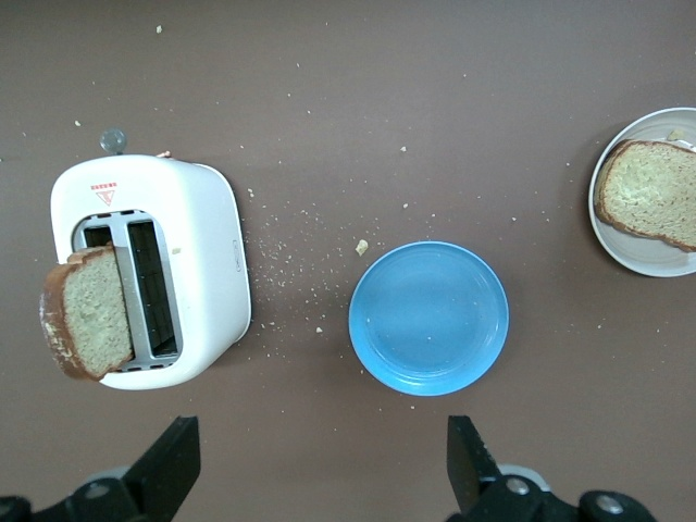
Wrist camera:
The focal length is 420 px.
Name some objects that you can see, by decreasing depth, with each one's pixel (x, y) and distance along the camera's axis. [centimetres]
blue plate: [426, 318]; 54.4 cm
white plate: [655, 258]; 52.1 cm
bread slice: [643, 188]; 49.7 cm
white toaster: [173, 226]; 37.8 cm
bread slice: [83, 313]; 33.9 cm

